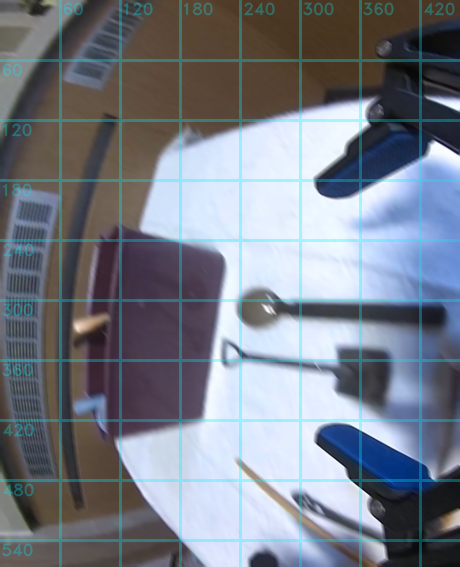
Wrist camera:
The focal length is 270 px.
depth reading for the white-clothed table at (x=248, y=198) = 246 mm
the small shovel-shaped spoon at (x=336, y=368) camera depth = 161 mm
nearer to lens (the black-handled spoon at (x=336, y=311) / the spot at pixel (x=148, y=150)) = The black-handled spoon at (x=336, y=311)
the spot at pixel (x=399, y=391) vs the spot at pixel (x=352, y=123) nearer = The spot at pixel (x=399, y=391)
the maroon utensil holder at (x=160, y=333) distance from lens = 218 mm
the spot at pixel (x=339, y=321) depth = 165 mm
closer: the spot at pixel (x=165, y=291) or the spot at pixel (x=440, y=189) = The spot at pixel (x=440, y=189)
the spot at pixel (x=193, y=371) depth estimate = 244 mm
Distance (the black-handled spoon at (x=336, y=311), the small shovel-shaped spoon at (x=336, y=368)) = 38 mm
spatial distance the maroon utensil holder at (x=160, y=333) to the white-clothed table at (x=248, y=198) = 144 mm
